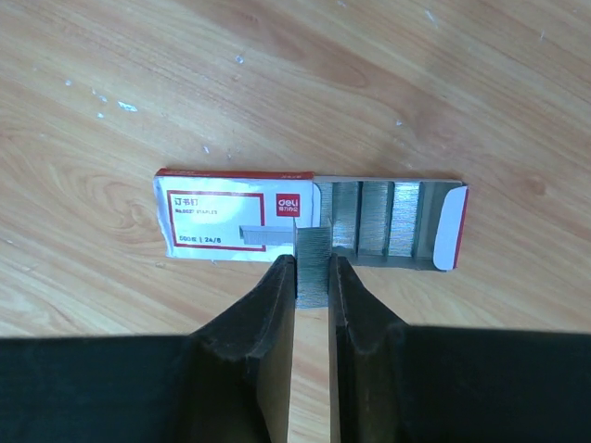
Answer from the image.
Compare the depth of the spot at [358, 325] and the spot at [281, 74]; which is closer to the camera? -> The spot at [358, 325].
how far away is the spot at [338, 32] from the camera in this shot -> 15.1 centimeters.
Can you estimate how far the spot at [271, 173] is from the spot at [312, 167]? -> 1.8 centimeters.
